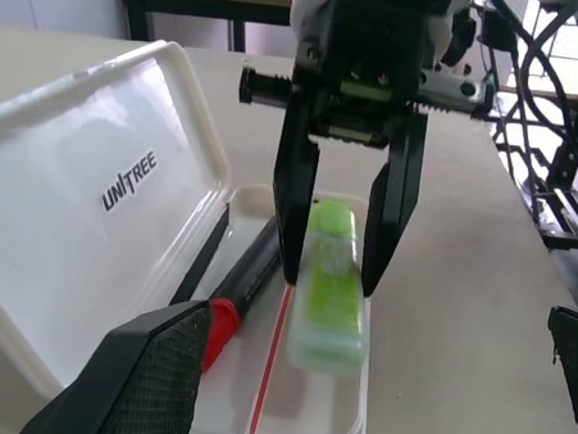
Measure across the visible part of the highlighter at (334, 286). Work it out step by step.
Real size ≈ 2.6 cm
Edges: (297, 282), (361, 290)
Size in pixels = √((361 − 297)² + (290 − 282)²) = 64 px
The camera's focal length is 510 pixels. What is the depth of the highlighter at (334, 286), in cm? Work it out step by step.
Distance = focal length × real size ÷ size in pixels = 510 × 2.6 ÷ 64 = 20.7 cm
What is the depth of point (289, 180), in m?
0.195
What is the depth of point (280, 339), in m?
0.219
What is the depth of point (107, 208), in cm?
19.9
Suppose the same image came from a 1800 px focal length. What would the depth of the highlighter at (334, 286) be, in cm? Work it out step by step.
Distance = focal length × real size ÷ size in pixels = 1800 × 2.6 ÷ 64 = 73.1 cm
